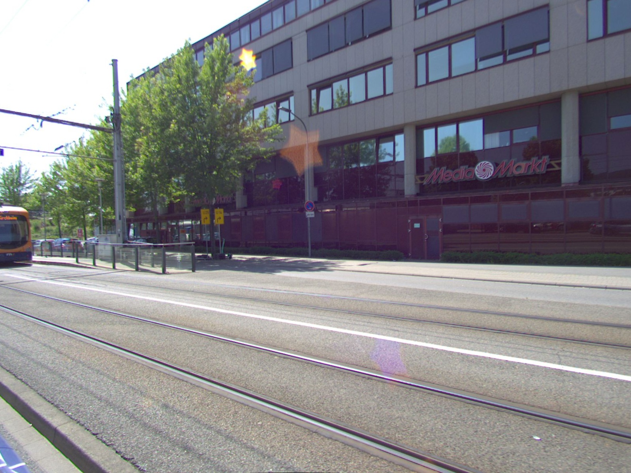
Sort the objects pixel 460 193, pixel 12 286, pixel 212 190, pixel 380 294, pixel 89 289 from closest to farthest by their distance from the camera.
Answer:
pixel 380 294 < pixel 89 289 < pixel 12 286 < pixel 460 193 < pixel 212 190

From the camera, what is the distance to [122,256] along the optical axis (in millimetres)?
19508

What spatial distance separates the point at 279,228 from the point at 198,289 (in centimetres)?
1679

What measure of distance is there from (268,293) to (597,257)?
13640mm

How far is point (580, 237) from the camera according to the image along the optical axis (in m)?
16.4

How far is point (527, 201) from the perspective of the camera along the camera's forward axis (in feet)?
57.3

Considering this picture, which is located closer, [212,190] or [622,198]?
[622,198]

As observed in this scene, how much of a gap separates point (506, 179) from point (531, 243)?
3876mm

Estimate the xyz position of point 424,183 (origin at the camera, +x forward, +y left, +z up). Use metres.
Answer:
(21.84, -5.95, 2.83)

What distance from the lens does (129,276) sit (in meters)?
13.6

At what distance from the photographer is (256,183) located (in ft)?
103

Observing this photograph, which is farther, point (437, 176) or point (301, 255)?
point (301, 255)

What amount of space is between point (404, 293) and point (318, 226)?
55.0 feet

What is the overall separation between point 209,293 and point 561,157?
1715 cm

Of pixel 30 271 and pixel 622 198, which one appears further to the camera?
pixel 30 271

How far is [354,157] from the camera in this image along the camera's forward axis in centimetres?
2554

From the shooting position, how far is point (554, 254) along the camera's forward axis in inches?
655

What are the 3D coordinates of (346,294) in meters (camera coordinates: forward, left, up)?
(8.12, -0.63, -1.15)

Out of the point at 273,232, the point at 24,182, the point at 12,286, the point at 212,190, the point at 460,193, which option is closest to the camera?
the point at 12,286

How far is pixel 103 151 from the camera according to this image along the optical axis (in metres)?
24.9

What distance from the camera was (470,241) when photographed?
62.3 feet

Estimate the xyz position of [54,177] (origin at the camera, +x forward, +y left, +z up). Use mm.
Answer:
(34431, 23565, 5175)

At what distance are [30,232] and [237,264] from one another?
1164cm
